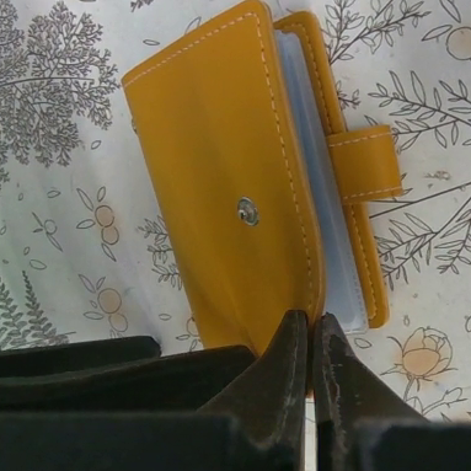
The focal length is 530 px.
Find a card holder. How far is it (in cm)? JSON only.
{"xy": [262, 201], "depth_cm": 15.0}
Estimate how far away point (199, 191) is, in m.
0.165
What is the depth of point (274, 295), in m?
0.158
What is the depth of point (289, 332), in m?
0.127
